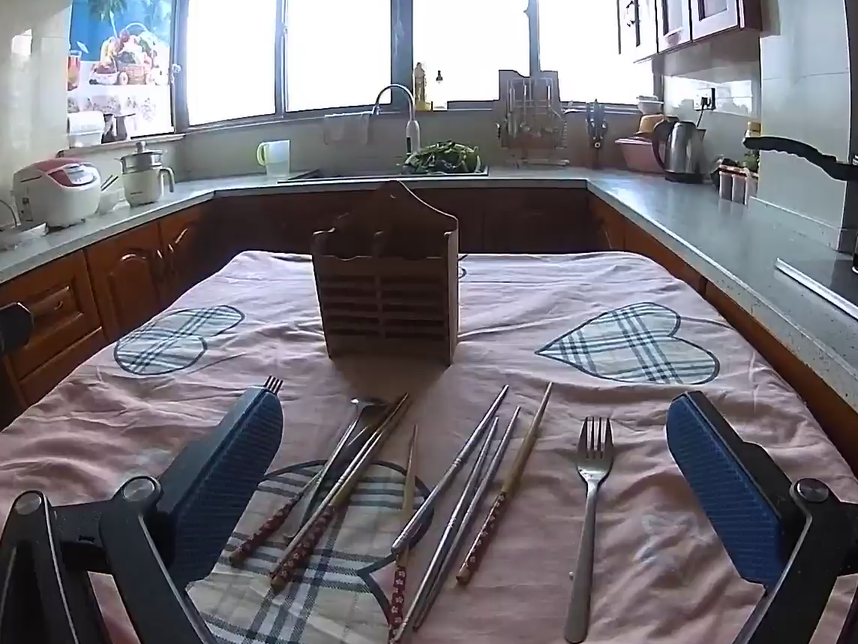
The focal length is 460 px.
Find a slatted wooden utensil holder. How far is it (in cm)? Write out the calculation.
Location: (385, 266)
Edges: (385, 184), (385, 356)
Apparent size = 356 − 184 = 172 px
Actual size ≈ 18.7 cm
Depth = focal length × actual size / apparent size = 460 × 18.7 / 172 = 50.0 cm
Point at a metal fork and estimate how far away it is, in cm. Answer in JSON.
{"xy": [597, 452], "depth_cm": 32.2}
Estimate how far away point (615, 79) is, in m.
2.11
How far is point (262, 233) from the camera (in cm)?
163.1
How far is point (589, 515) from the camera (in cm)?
26.3
